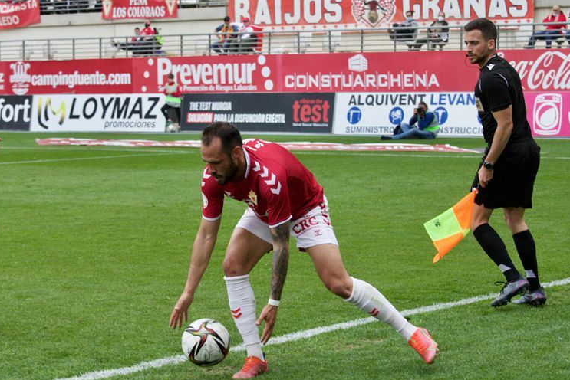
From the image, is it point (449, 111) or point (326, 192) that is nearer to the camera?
point (326, 192)

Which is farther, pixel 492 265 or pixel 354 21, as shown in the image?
pixel 354 21

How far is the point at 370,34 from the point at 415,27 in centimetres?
325

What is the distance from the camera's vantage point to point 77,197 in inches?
610

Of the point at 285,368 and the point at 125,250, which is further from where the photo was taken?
the point at 125,250

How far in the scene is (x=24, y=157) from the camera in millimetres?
23027

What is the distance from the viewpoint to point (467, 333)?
271 inches

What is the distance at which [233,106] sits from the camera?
30.2 meters

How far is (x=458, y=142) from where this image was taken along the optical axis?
80.0 ft

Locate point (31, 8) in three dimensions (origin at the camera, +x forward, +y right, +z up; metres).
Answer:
(39.79, -9.84, 7.04)

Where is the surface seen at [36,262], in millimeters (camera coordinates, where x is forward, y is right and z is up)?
(10106, -2445, -714)

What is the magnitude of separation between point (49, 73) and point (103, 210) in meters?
21.5

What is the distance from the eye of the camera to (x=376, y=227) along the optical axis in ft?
39.7

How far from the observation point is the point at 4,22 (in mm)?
40372

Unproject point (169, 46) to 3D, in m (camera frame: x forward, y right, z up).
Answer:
(36.81, -4.10, 5.13)

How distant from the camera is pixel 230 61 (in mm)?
31602

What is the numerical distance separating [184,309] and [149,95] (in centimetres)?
2574

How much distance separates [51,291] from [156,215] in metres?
4.75

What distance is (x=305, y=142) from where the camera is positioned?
25.9 metres

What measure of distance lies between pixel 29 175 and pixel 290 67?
13.1 m

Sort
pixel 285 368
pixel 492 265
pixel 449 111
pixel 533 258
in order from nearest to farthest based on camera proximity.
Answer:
1. pixel 285 368
2. pixel 533 258
3. pixel 492 265
4. pixel 449 111

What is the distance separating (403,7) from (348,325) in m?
26.0

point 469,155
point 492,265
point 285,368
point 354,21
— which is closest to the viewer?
point 285,368
